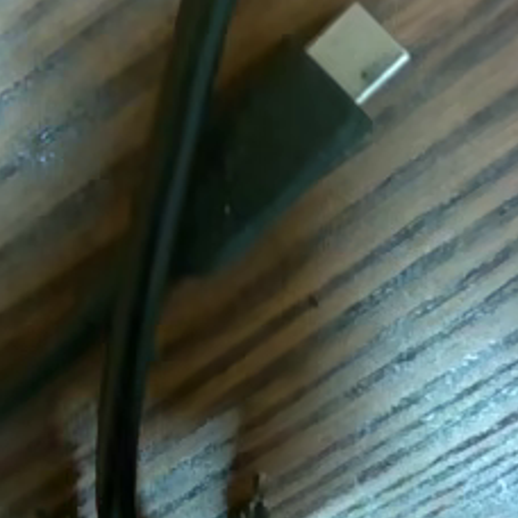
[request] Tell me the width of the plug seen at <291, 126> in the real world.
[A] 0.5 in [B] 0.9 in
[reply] A
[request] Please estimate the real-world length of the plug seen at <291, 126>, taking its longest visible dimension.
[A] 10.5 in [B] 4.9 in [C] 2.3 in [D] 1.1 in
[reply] D
